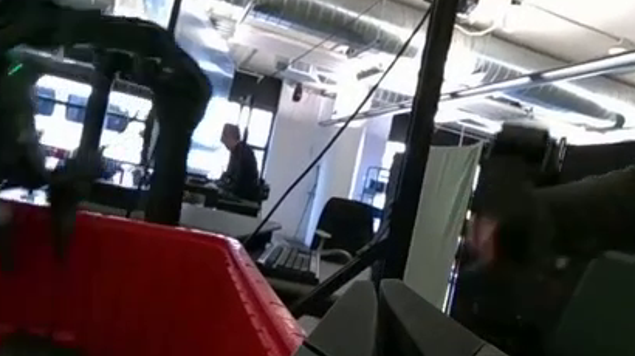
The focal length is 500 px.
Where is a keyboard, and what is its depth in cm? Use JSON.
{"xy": [287, 262], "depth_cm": 124.9}
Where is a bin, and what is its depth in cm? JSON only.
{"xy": [157, 297], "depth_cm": 59.6}
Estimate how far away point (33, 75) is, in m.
0.499
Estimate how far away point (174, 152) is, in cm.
70.6
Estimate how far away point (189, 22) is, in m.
1.169
